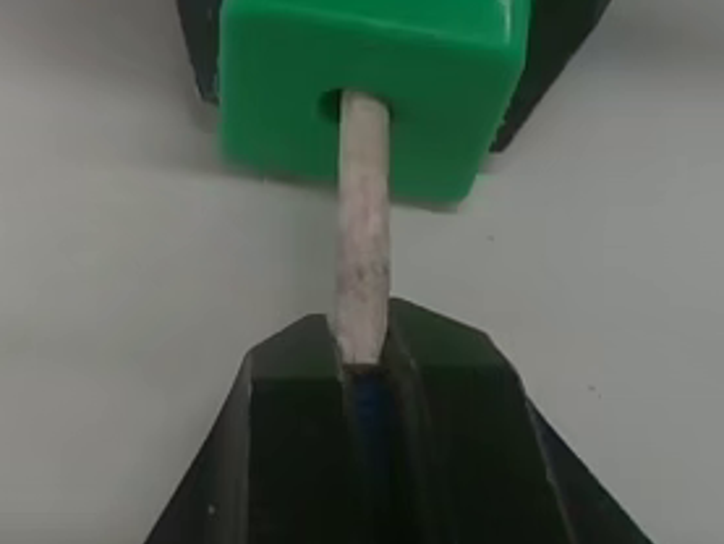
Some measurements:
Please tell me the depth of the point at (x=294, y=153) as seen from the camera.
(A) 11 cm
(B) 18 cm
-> (A) 11 cm
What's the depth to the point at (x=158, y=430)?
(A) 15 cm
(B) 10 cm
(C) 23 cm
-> (B) 10 cm
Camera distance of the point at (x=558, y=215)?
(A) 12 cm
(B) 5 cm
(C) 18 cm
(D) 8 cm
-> (A) 12 cm
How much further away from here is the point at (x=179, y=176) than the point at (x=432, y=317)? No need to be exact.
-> 2 cm
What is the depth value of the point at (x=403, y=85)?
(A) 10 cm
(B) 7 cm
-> (A) 10 cm
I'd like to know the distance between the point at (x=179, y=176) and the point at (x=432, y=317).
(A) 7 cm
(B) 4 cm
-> (B) 4 cm
